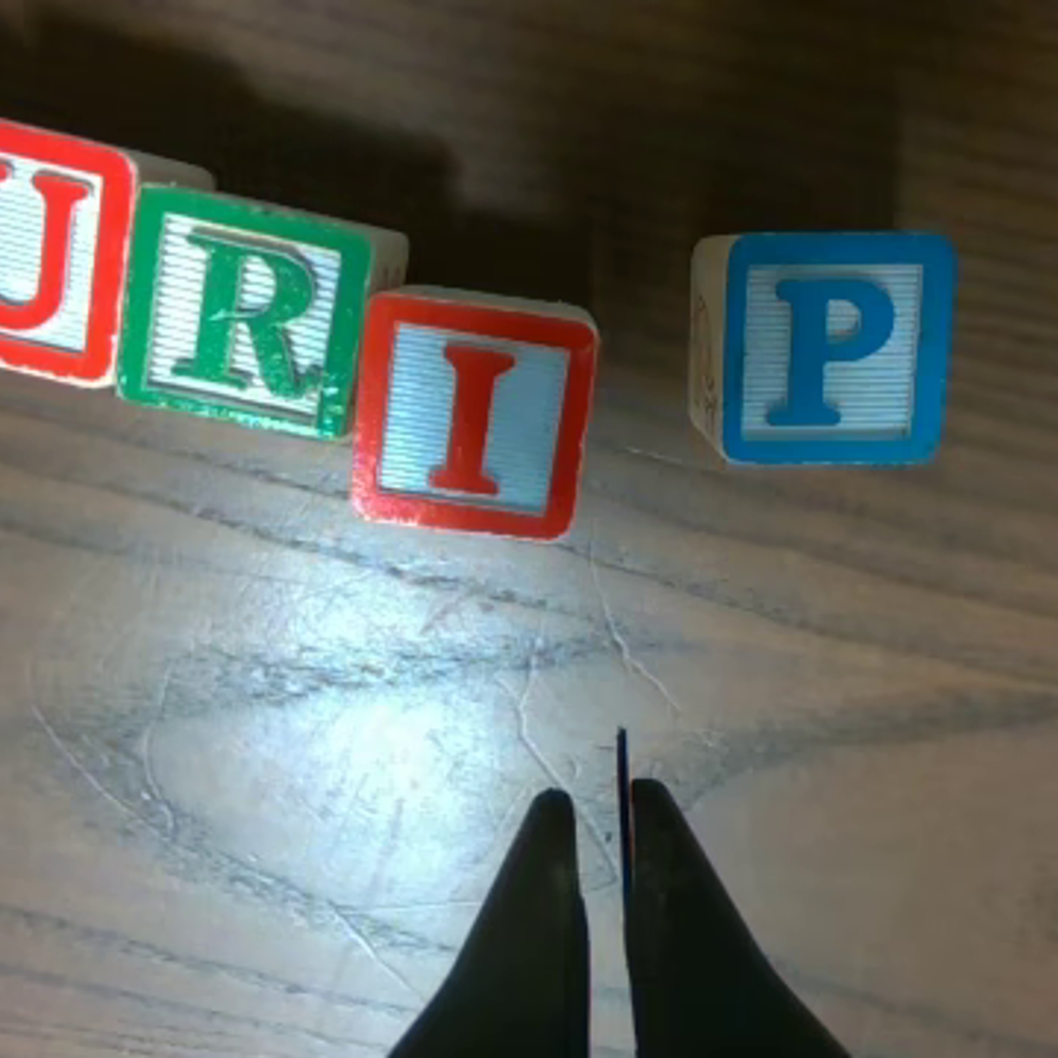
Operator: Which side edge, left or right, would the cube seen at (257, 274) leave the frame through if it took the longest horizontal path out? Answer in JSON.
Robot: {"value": "right"}
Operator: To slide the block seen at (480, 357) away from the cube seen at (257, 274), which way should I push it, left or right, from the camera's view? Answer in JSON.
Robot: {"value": "right"}
